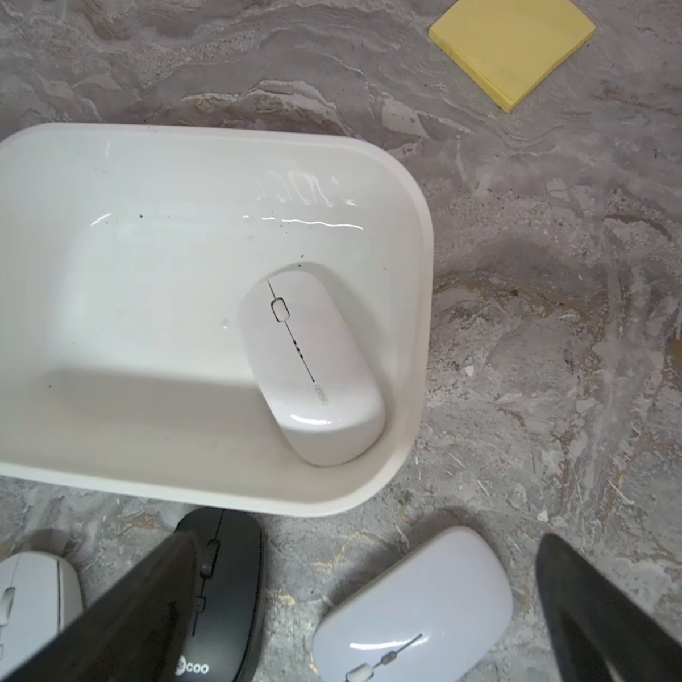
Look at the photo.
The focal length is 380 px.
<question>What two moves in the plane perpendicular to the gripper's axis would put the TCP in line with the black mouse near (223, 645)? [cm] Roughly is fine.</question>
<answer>To line the gripper up with the black mouse near (223, 645) in its own frame, it should move 7 centimetres left and 13 centimetres down.</answer>
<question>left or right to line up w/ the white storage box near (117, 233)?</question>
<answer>It's left for the white storage box near (117, 233).</answer>
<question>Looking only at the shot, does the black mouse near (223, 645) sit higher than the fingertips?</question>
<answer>No.</answer>
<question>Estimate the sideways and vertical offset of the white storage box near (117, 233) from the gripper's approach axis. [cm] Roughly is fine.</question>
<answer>The gripper should go 17 centimetres left and 3 centimetres up.</answer>
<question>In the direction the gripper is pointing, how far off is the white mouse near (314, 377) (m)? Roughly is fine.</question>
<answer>0.11 metres.</answer>
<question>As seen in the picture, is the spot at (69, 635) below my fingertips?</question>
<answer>Yes.</answer>
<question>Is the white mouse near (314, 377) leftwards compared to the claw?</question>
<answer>yes</answer>
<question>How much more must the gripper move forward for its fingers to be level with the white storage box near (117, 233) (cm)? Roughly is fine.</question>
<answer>Around 19 centimetres to go.</answer>
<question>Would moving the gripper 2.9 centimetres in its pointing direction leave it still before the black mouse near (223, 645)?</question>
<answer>yes</answer>
